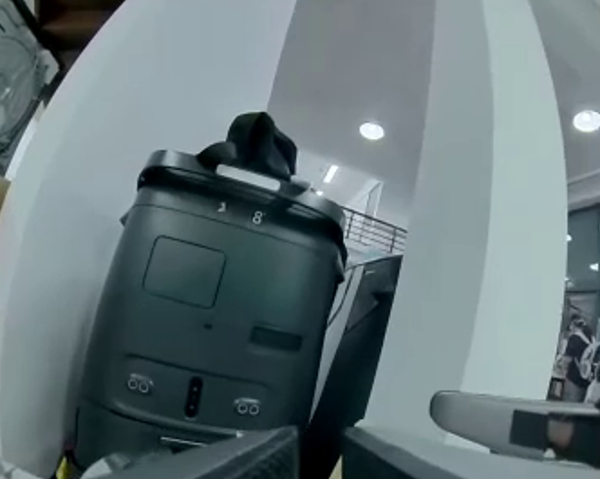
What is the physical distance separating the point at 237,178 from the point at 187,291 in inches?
9.74

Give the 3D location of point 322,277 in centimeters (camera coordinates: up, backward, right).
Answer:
(-8.9, -64.2, 5.3)

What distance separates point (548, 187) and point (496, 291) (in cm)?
24.3

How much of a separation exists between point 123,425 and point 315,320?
487 millimetres

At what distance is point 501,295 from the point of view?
30.4cm

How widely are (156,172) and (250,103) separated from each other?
1943mm

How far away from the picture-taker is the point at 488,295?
301 millimetres

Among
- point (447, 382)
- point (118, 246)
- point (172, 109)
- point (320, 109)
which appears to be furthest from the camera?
point (320, 109)

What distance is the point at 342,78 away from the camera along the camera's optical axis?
14.884 feet

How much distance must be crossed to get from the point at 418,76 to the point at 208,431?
5151mm

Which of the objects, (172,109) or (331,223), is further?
(172,109)

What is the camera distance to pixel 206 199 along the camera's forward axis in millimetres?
588

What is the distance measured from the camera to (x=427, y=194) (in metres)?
0.534

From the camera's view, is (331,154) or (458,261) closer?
(458,261)

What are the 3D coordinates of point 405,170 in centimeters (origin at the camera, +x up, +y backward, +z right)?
(163.9, -607.2, 237.9)

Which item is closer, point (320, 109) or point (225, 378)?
point (225, 378)

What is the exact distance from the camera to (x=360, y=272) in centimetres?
101.3

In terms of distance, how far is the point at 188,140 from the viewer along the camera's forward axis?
3.955ft

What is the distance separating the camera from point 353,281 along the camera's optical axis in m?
1.045

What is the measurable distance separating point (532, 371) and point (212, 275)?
595mm

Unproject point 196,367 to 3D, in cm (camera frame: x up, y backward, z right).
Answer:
(-25.2, -49.8, -21.7)

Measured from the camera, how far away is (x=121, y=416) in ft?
1.457

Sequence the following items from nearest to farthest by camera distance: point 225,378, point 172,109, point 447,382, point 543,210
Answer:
point 447,382
point 543,210
point 225,378
point 172,109
